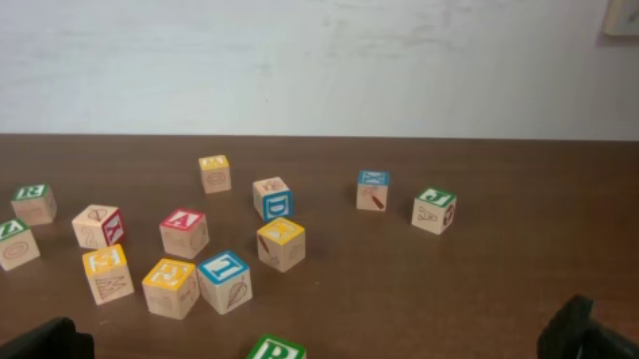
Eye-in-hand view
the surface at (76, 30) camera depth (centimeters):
57.5
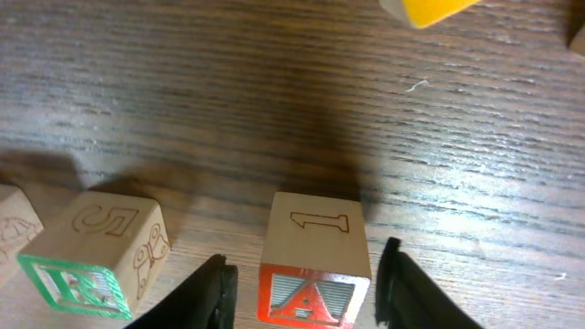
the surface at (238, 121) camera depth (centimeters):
9.0
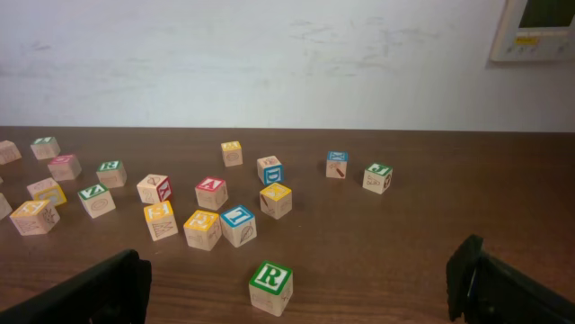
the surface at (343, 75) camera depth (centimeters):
57.2
